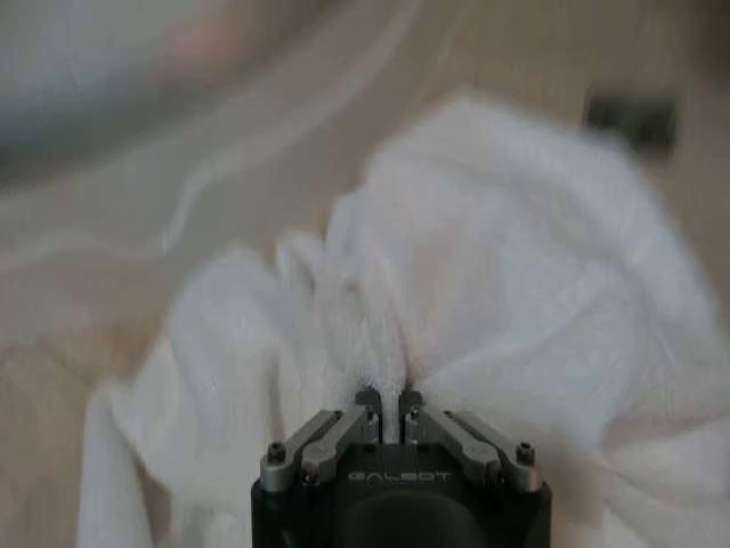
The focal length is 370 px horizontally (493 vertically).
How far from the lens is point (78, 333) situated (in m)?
0.286
